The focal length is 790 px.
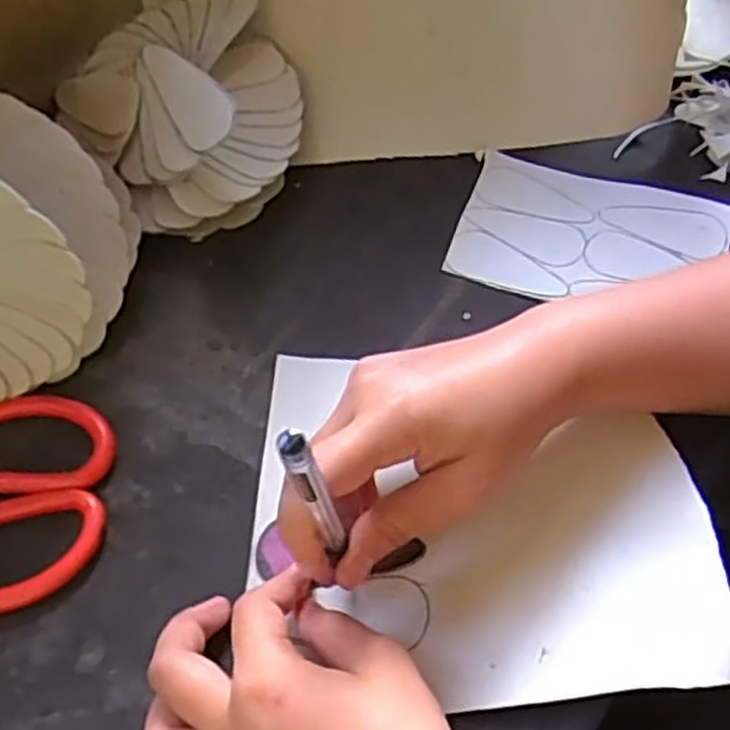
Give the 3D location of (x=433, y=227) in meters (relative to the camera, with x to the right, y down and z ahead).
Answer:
(0.041, -0.078, 0.453)

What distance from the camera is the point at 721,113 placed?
0.449 metres

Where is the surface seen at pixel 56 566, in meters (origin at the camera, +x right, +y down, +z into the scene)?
(-0.127, 0.086, 0.360)

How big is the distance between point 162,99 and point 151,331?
122 mm

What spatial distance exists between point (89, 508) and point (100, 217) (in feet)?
0.449

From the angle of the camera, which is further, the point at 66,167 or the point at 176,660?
the point at 66,167

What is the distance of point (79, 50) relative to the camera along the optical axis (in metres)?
0.523

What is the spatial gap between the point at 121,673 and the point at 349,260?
9.08 inches

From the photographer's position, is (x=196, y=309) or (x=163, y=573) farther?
(x=196, y=309)

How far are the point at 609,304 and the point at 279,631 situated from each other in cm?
18.7

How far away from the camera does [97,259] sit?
15.96 inches

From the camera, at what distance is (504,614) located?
1.056ft

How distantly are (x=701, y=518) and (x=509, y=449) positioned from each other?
0.096 m

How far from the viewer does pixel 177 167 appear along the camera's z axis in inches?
17.17

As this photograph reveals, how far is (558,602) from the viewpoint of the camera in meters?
0.317

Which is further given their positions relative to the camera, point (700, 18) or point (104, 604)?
point (700, 18)

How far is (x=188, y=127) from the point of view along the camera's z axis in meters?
0.431

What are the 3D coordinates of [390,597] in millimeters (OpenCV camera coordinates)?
(13, 99, 337)

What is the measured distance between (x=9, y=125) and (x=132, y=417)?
14.4 centimetres

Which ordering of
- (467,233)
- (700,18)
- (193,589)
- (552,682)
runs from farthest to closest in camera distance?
1. (700,18)
2. (467,233)
3. (193,589)
4. (552,682)

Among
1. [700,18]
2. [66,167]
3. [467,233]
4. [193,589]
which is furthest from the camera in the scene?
[700,18]

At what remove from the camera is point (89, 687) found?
1.100 feet

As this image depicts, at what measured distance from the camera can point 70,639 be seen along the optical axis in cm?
34.7
